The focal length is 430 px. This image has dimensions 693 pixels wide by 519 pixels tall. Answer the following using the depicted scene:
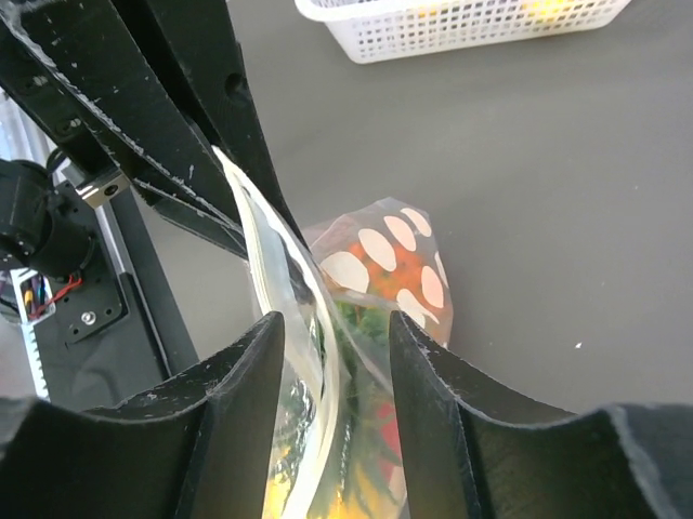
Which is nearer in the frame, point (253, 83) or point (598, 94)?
point (598, 94)

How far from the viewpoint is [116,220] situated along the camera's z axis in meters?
0.487

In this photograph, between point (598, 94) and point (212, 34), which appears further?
point (598, 94)

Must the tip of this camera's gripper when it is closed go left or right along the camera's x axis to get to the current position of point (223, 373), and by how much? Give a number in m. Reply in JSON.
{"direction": "left", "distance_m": 0.022}

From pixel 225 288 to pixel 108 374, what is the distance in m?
0.144

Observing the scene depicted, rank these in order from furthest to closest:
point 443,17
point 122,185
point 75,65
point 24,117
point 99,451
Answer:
point 24,117 > point 443,17 > point 122,185 > point 75,65 > point 99,451

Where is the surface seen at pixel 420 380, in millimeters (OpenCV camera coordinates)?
(16, 25, 91)

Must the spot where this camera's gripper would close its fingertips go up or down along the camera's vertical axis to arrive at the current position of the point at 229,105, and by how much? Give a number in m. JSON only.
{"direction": "up", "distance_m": 0.068}

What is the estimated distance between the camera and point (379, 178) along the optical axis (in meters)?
0.434

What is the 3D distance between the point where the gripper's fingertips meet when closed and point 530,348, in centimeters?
26.6

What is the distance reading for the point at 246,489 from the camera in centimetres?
8.7

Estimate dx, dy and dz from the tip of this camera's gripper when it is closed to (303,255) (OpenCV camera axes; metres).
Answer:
(-0.011, -0.023, 0.002)

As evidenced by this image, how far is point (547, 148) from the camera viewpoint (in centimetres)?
41.0

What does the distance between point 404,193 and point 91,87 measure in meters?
0.344

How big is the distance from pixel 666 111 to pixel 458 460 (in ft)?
1.557

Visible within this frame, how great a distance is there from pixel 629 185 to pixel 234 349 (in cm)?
40.9

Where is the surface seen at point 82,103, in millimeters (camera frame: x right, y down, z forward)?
(-67, -41, 107)

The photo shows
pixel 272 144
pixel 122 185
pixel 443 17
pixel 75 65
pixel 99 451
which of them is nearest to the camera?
pixel 99 451

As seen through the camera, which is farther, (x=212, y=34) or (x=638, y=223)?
(x=638, y=223)

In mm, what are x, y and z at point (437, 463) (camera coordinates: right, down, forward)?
(16, 35, 75)

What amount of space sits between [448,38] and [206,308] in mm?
375

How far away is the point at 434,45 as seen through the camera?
45.0 centimetres

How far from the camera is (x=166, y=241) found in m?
0.462

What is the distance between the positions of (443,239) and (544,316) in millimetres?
110

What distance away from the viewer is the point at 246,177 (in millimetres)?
134

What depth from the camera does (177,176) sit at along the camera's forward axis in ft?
0.421

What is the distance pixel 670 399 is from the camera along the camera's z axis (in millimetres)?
324
